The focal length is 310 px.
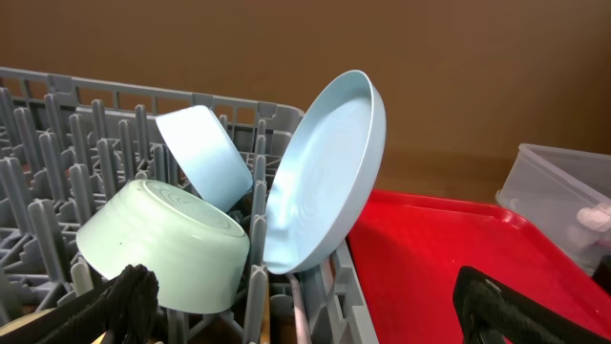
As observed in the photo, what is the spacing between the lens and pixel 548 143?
0.746 metres

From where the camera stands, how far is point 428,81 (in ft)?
2.022

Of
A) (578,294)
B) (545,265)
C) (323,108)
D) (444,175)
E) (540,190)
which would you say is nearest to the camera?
(323,108)

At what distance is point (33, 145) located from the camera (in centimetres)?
35.6

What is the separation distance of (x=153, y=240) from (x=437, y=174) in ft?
1.765

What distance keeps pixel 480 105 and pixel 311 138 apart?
0.500 meters

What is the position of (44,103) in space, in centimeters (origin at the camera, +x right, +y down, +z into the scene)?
(-36.1, -9.6, 42.3)

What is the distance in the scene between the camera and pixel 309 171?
1.089 ft

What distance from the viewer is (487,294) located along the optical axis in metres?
0.078

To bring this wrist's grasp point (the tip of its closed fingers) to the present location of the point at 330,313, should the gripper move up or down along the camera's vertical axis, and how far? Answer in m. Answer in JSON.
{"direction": "down", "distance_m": 0.063}

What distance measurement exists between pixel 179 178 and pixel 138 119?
107mm

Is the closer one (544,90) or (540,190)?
(540,190)

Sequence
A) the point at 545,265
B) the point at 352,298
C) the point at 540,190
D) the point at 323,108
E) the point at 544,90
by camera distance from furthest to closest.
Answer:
the point at 544,90 → the point at 540,190 → the point at 545,265 → the point at 323,108 → the point at 352,298

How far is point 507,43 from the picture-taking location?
0.600 metres

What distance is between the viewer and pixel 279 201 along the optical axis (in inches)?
13.51

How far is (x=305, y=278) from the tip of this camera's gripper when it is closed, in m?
0.182

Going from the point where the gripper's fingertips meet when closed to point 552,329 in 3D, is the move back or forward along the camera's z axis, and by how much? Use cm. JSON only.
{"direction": "back", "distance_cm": 3.6}

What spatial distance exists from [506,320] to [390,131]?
0.620m

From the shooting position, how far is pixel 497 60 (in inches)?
24.25

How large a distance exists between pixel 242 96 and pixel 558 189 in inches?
20.65

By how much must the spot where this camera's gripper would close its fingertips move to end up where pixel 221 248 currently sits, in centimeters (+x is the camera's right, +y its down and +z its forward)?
(-5.3, 1.5, 10.3)

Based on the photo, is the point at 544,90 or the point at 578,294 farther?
the point at 544,90

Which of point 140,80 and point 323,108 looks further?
point 140,80

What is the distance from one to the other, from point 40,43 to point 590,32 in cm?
100.3

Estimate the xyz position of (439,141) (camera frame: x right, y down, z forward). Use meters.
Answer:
(0.301, -0.070, 0.695)

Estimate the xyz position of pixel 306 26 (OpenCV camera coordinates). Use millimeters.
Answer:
(2, -253, 531)

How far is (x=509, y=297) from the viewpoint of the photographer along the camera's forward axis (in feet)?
0.235
